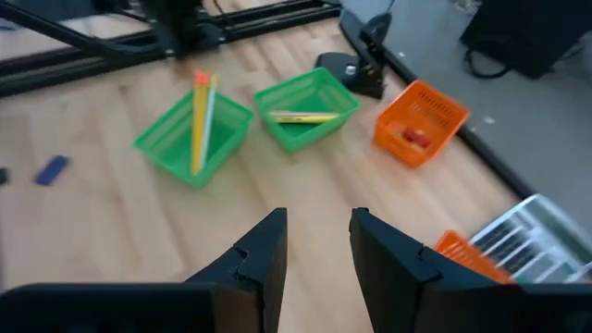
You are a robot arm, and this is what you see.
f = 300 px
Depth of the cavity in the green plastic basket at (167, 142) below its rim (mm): 49 mm
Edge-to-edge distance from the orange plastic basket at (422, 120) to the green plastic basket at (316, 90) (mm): 39 mm
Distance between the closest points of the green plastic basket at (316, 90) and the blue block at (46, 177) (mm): 298 mm
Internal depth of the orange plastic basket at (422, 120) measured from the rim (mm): 45 mm
